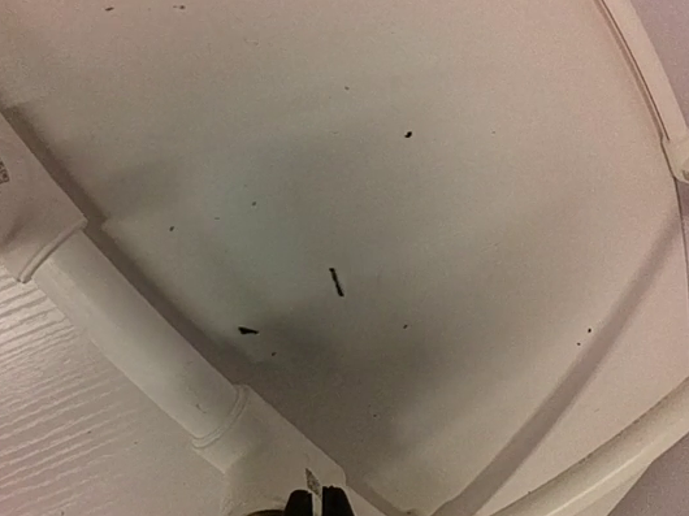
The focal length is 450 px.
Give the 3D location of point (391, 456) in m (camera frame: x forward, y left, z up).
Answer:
(0.216, -0.025, -0.102)

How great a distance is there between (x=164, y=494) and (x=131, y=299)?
0.089 m

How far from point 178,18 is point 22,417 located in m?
0.181

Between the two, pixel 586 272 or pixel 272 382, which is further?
pixel 586 272

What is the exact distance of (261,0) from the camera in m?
0.181

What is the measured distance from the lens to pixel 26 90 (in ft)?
0.459

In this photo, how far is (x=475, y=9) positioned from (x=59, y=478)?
327mm

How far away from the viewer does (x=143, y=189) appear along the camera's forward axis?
0.163 meters

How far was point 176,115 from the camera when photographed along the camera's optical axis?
0.168 m

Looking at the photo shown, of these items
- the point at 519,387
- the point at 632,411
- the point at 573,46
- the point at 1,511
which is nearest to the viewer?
the point at 1,511

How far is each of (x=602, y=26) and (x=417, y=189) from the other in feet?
0.838

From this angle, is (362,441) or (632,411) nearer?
(362,441)

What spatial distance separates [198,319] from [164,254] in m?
0.030

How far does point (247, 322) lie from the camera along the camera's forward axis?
7.20 inches

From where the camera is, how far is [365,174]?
205mm

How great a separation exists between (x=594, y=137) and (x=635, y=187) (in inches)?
2.67

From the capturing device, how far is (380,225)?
0.685 feet

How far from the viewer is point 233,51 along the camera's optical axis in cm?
17.7

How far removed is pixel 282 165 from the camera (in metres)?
0.188

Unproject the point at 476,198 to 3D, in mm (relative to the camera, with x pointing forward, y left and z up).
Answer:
(234, -71, 33)

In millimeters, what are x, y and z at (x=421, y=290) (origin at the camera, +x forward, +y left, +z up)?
(220, -38, -16)

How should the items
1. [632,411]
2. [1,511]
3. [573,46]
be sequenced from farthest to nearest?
[632,411] → [573,46] → [1,511]

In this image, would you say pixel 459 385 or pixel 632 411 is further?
pixel 632 411
